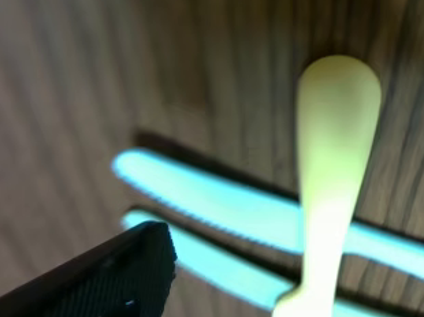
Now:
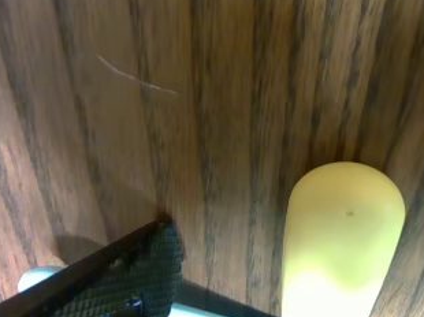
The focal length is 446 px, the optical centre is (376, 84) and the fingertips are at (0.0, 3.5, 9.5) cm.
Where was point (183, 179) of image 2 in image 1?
[223, 77]
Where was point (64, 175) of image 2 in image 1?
[141, 79]
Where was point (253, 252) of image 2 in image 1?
[276, 137]
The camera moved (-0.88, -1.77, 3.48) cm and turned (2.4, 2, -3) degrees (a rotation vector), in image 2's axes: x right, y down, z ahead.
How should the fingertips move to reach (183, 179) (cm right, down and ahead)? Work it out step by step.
In image 1: (223, 77)
Lens distortion: small
Without the rotation = (223, 77) rotated by (-2.4, -2, 3) degrees = (206, 87)
Parallax in y = 87 − 179 = -92 px
Pixels from centre = 87 − 84 = 3 px
Depth = (focal length × move down − pixels from centre × move ahead) ÷ parallax = (446 × (-1.77) − 3 × 3.48) ÷ (-92) = (-789.42 − 10.44) ÷ (-92) = -799.86 ÷ (-92) = 8.7 cm
Right of the camera = (x − centre x) × depth ÷ focal length = (183 − 376) × 8.7 ÷ 446 = -3.8 cm
Down from the camera = (y − centre y) × depth ÷ focal length = (179 − 84) × 8.7 ÷ 446 = 1.9 cm
From the fingertips = (right, down, depth) − fingertips = (-3.8, 1.9, 8.7) − (0.0, 3.5, 9.5) = (-3.8, -1.6, -0.8) cm
If I closed now, would that point be between the fingertips? maybe
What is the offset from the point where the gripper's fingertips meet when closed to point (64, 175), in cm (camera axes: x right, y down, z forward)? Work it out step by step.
In image 1: (141, 79)
Lens distortion: small
Without the rotation = (141, 79) rotated by (-2.4, -2, 3) degrees = (121, 85)
Parallax in y = 85 − 175 = -90 px
Pixels from centre = 85 − 84 = 1 px
Depth = (focal length × move down − pixels from centre × move ahead) ÷ parallax = (446 × (-1.77) − 1 × 3.48) ÷ (-90) = (-789.42 − 3.48) ÷ (-90) = -792.9 ÷ (-90) = 8.8 cm
Right of the camera = (x − centre x) × depth ÷ focal length = (64 − 376) × 8.8 ÷ 446 = -6.2 cm
Down from the camera = (y − centre y) × depth ÷ focal length = (175 − 84) × 8.8 ÷ 446 = 1.8 cm
From the fingertips = (right, down, depth) − fingertips = (-6.2, 1.8, 8.8) − (0.0, 3.5, 9.5) = (-6.2, -1.7, -0.7) cm
If I closed now, would that point be between the fingertips? no
